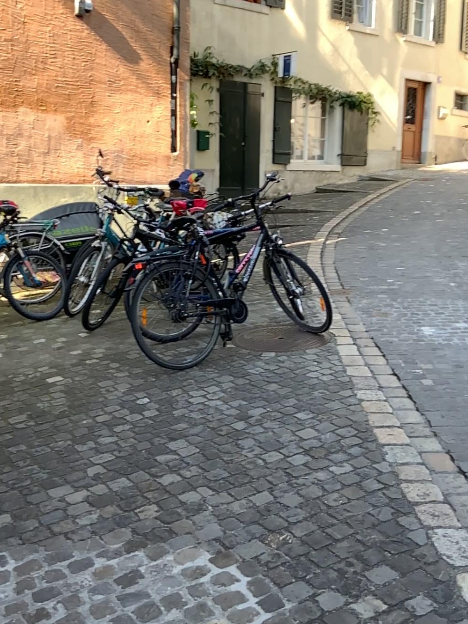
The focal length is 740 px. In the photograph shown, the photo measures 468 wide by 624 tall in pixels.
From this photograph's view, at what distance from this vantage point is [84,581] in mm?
2543

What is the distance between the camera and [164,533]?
2.81 metres

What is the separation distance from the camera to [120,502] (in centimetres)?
309

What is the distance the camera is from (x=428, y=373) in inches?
179

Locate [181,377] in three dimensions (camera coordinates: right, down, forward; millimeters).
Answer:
(-320, 403, 4625)

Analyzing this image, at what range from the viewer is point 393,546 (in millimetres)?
2609

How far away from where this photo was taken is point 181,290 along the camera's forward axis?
4.86m

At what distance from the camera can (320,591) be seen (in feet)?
7.83

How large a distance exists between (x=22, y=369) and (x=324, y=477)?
2522mm

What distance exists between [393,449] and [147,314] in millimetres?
1970

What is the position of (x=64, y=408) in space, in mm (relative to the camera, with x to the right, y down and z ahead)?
(-951, 539, 4215)

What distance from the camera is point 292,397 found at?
13.7ft

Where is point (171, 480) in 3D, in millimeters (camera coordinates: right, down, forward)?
(-267, 728, 3234)

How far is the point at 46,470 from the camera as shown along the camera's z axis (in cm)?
344
